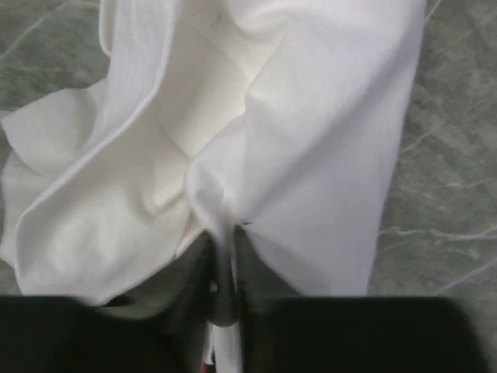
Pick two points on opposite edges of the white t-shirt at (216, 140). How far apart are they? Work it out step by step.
Physical size ~ 22.2 cm
Endpoints: (8, 140), (400, 140)
Apparent size = 400 - 8 = 392 px
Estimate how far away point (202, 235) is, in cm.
13.3
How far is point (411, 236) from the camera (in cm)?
23.7
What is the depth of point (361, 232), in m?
0.177
